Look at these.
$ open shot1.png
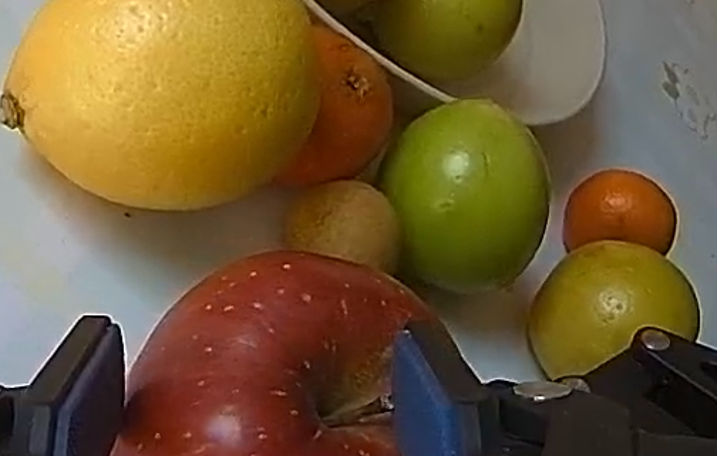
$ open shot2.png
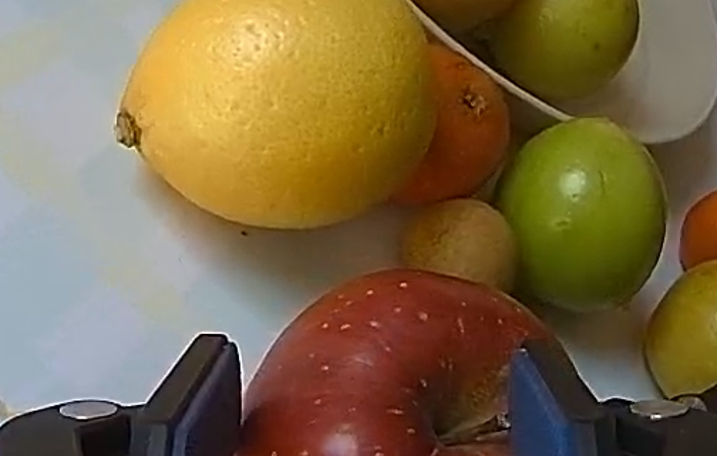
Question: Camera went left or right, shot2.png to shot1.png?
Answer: right

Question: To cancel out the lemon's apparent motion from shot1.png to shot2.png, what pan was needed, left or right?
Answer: right

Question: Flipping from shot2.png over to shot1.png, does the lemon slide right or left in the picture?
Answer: left

